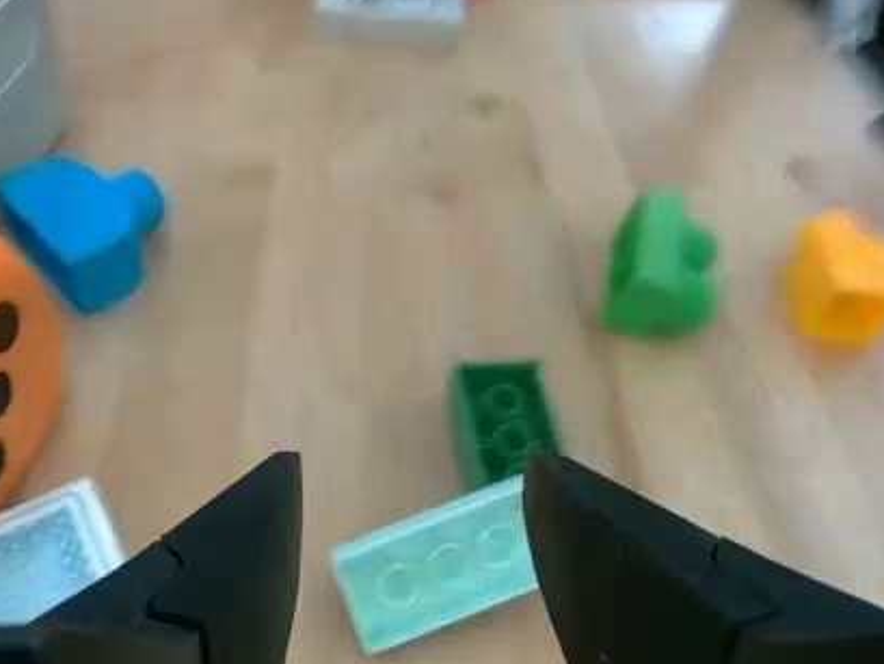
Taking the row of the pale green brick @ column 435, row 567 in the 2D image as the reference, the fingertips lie above it.
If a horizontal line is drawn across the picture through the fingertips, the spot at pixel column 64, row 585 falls below it.
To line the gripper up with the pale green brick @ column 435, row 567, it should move 1.7 cm to the right and 7.4 cm down.
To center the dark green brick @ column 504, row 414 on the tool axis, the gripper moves 4.5 cm to the right and 4.8 cm down.
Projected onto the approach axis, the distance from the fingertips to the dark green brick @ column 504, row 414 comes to 12.4 cm.
